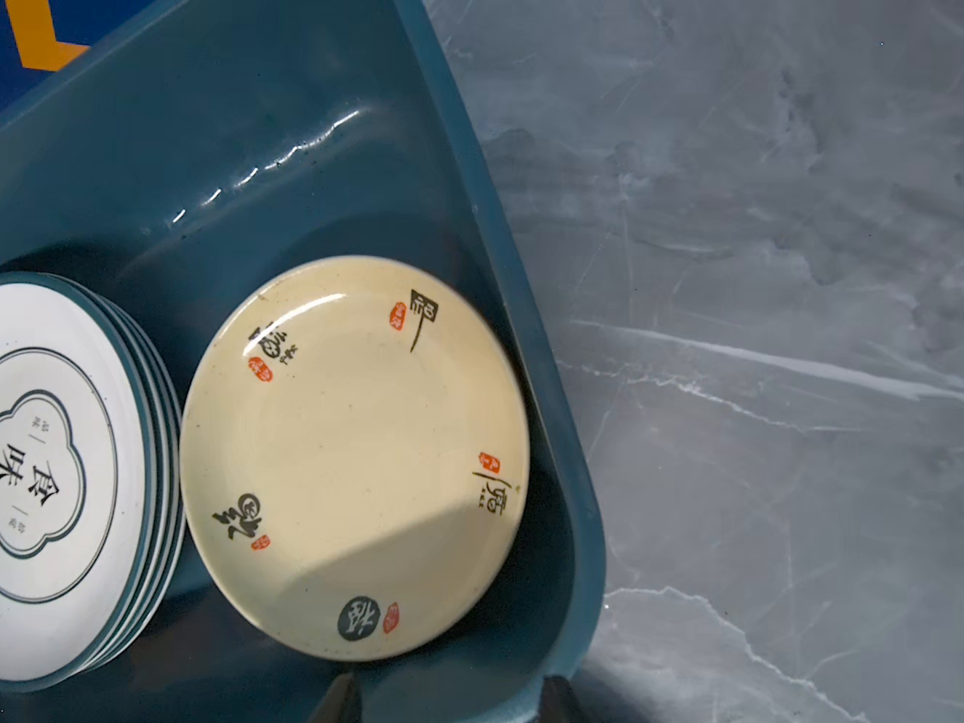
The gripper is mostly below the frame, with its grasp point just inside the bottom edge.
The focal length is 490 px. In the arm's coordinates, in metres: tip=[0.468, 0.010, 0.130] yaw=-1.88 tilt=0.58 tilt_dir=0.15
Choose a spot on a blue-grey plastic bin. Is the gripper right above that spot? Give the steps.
Blue-grey plastic bin: at (254, 137)
Spot straight below the gripper: (516, 573)
Error right in the image ≈ -0.115 m
Error up in the image ≈ 0.177 m
Image right, in the arm's axes = (cos(yaw), sin(yaw)) = (cos(-1.88), sin(-1.88)) = (-0.304, -0.953)
Image up, in the arm's axes = (-sin(yaw), cos(yaw)) = (0.953, -0.304)
Move = error right × image right + error up × image up = -0.115 × (-0.304, -0.953) + 0.177 × (0.953, -0.304) = (0.204, 0.056) m
Goal = tip + move = (0.468, 0.010) + (0.204, 0.056) = (0.672, 0.066) m
Length of the move = √(0.204² + 0.056²) = 0.212 m
Lined up (within 0.02 m)? 0.212 ≥ 0.02, so no
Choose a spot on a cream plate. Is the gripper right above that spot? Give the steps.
Cream plate: at (356, 444)
Spot straight below the gripper: (516, 573)
Error right in the image ≈ -0.069 m
Error up in the image ≈ 0.047 m
Image right, in the arm's axes = (cos(yaw), sin(yaw)) = (cos(-1.88), sin(-1.88)) = (-0.304, -0.953)
Image up, in the arm's axes = (-sin(yaw), cos(yaw)) = (0.953, -0.304)
Move = error right × image right + error up × image up = -0.069 × (-0.304, -0.953) + 0.047 × (0.953, -0.304) = (0.066, 0.051) m
Goal = tip + move = (0.468, 0.010) + (0.066, 0.051) = (0.534, 0.061) m
Length of the move = √(0.066² + 0.051²) = 0.083 m
Lined up (within 0.02 m)? 0.083 ≥ 0.02, so no
